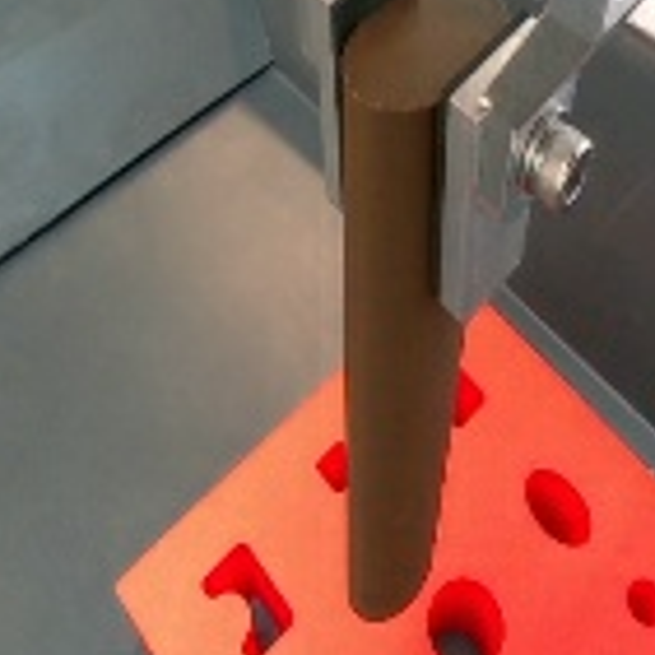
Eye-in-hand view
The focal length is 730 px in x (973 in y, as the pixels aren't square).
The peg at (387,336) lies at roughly 150mm from the camera.
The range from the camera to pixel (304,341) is 468mm.
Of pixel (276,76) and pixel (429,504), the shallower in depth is pixel (429,504).
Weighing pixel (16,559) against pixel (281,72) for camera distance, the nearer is pixel (16,559).
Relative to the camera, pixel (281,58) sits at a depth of 587mm.
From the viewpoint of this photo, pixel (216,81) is 572mm away.
